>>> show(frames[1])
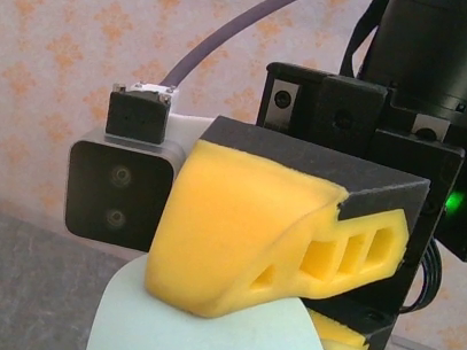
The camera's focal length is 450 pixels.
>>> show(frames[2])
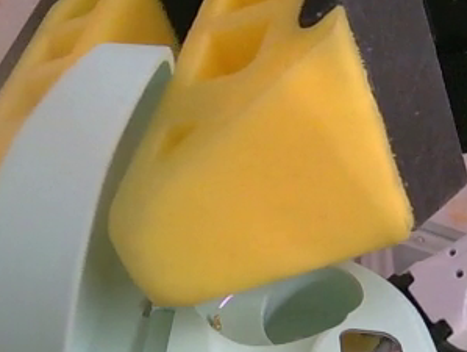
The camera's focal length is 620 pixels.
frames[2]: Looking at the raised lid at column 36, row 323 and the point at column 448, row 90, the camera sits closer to the raised lid at column 36, row 323.
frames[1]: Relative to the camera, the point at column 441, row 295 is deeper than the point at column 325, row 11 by 3.9 inches.
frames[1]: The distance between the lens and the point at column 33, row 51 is 26.8 inches.
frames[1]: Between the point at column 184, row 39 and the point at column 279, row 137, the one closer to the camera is the point at column 279, row 137.
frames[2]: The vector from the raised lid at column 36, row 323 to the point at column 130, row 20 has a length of 2.6 inches.
